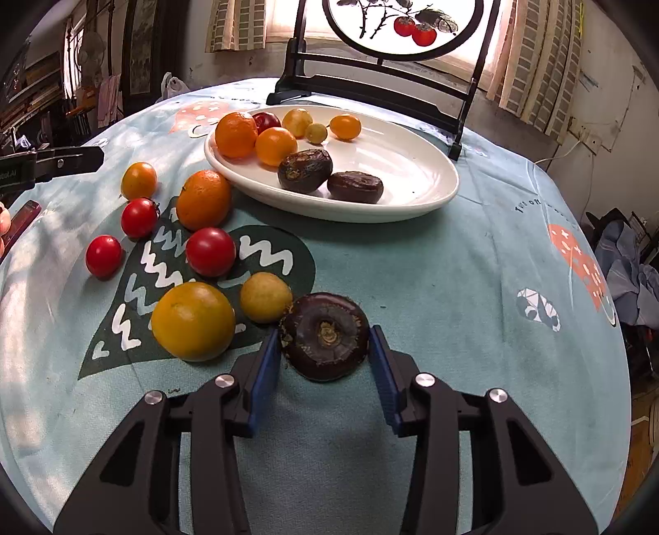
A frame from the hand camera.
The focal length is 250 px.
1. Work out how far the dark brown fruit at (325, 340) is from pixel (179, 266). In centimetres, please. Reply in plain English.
Straight-line distance, the dark brown fruit at (325, 340) to pixel (179, 266): 11.0 centimeters.
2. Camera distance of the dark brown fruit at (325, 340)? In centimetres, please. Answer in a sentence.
The dark brown fruit at (325, 340) has a depth from the camera of 11.3 centimeters.
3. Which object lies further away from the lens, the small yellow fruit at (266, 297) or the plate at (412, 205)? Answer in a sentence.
Between the plate at (412, 205) and the small yellow fruit at (266, 297), the one that lies farther from the camera is the plate.
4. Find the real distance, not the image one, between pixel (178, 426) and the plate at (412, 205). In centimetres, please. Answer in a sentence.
distance from pixel (178, 426) to the plate at (412, 205) is roughly 16.9 centimeters
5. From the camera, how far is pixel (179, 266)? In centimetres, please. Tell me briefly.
The range from the camera to pixel (179, 266) is 14.9 centimeters.
